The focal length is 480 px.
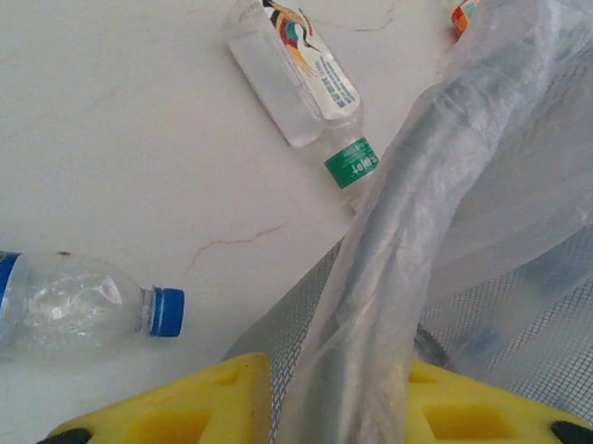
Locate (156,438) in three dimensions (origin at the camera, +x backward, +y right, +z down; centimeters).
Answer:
(-7.3, -2.1, 3.2)

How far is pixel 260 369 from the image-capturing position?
0.277 feet

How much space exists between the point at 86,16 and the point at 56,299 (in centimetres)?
24.8

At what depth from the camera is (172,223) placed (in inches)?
13.98

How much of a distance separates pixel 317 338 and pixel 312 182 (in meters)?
0.340

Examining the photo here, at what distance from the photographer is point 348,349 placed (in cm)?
7.1

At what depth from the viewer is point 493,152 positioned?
0.320ft

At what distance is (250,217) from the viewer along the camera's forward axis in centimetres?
37.9

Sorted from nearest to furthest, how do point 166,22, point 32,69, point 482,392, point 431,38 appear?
point 482,392 < point 32,69 < point 166,22 < point 431,38

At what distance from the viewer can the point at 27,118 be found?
0.344 metres

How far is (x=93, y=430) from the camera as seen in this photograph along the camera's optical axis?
0.066 metres

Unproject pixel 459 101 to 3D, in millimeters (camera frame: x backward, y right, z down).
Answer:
(-98, 34, -25)

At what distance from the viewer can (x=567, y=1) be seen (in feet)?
0.391

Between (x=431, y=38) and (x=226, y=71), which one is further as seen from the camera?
(x=431, y=38)

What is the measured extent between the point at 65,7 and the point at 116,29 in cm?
4.2

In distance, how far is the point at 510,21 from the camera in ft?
0.367

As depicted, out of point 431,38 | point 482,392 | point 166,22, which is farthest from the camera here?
point 431,38

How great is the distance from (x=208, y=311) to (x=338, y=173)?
151mm

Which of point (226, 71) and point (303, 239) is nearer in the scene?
point (303, 239)

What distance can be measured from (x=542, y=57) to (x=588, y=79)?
0.140ft

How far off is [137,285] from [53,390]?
79 millimetres

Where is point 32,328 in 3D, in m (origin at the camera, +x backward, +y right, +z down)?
(-0.264, -0.144, 0.058)

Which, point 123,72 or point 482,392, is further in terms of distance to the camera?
point 123,72
